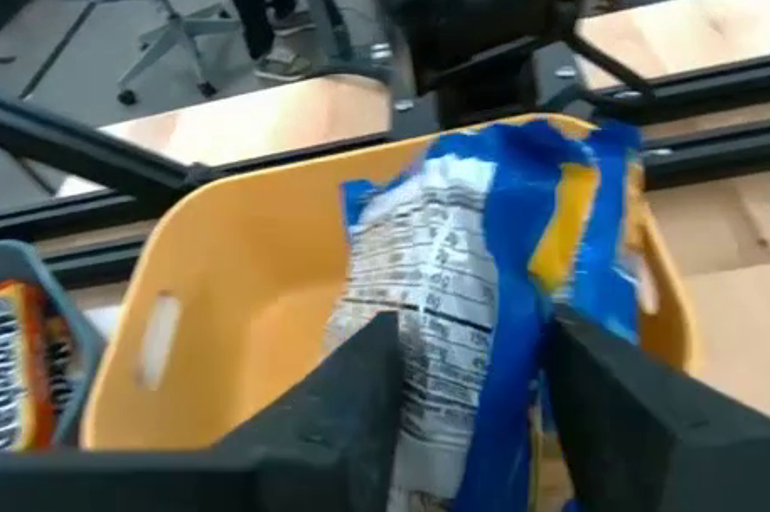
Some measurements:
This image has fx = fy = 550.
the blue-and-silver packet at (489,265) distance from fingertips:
2 cm
